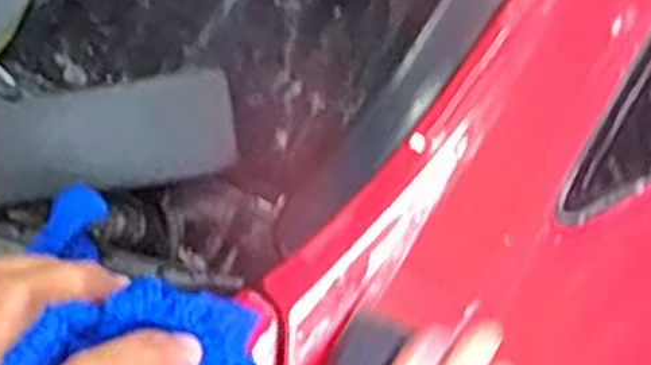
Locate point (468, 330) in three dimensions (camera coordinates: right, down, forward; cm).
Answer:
(5.9, 6.1, 41.6)

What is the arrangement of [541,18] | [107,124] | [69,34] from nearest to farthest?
[541,18]
[107,124]
[69,34]

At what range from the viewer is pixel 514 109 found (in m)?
0.402

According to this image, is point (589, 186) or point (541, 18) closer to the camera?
point (541, 18)

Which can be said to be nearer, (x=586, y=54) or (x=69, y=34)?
(x=586, y=54)

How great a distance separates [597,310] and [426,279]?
0.107 meters

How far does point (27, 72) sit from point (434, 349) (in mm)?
253

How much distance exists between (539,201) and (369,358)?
0.098 meters

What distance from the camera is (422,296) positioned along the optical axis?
15.92 inches

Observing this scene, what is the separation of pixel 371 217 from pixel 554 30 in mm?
104

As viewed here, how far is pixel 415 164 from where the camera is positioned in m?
0.388

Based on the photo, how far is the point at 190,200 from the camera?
0.462 meters

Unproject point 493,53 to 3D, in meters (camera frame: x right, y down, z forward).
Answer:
(0.066, -0.051, 0.394)

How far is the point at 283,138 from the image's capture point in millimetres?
454

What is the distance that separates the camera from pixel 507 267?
16.57 inches

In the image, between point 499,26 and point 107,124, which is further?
point 107,124

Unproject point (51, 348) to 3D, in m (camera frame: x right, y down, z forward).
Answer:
(-0.088, 0.053, 0.329)

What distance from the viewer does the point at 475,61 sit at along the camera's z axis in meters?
0.394

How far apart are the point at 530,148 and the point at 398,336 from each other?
9.3 centimetres

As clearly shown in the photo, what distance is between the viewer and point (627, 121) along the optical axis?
0.436 metres

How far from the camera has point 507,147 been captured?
1.325 feet

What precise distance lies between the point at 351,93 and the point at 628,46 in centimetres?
12.1

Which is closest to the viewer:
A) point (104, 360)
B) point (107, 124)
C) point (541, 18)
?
point (104, 360)
